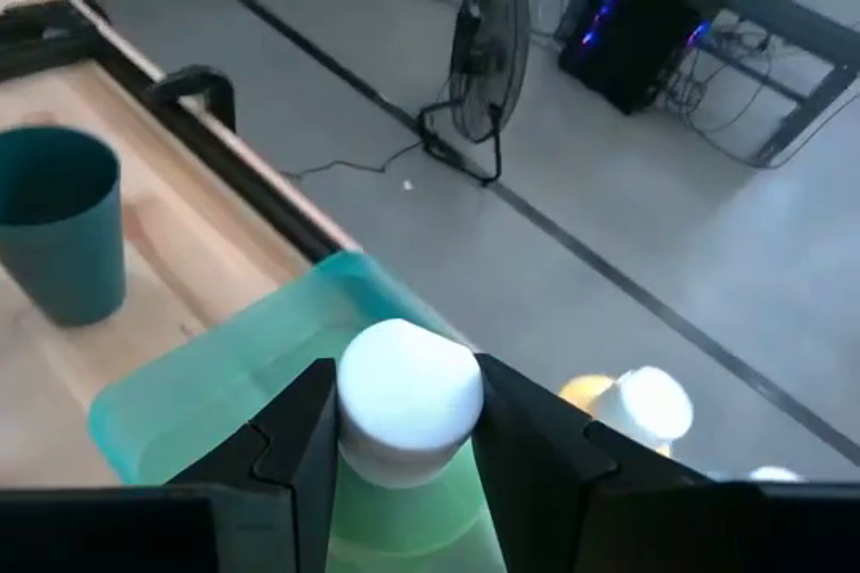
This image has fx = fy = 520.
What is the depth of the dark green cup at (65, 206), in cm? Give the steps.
Real size ≈ 8.0 cm
Opposite edges: (1, 262), (116, 162)
Apparent size = √((116 − 1)² + (262 − 162)²) = 152 px
Depth = focal length × real size / apparent size = 520 × 8.0 / 152 = 27.4 cm
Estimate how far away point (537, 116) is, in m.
2.265
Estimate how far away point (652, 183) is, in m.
2.132
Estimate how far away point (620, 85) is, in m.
2.400
